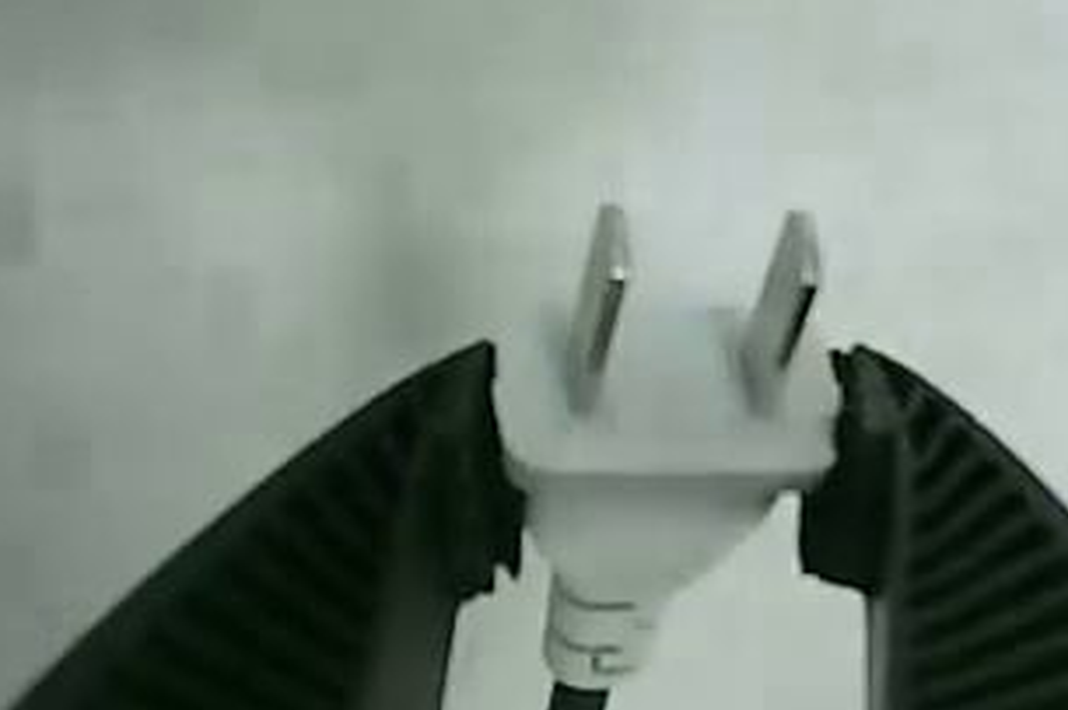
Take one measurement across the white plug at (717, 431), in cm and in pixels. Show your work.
Physical size ≈ 2.6 cm
Edges: (510, 460), (833, 416)
Size in pixels = √((833 − 510)² + (460 − 416)²) = 326 px
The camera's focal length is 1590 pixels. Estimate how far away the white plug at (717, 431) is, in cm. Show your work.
Distance = focal length × physical size / size in pixels = 1590 × 2.6 / 326 = 12.7 cm
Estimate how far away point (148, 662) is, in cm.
9.3
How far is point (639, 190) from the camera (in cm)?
17.1
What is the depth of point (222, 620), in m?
0.10
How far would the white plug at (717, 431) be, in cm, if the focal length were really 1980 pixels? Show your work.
Distance = focal length × physical size / size in pixels = 1980 × 2.6 / 326 = 15.8 cm
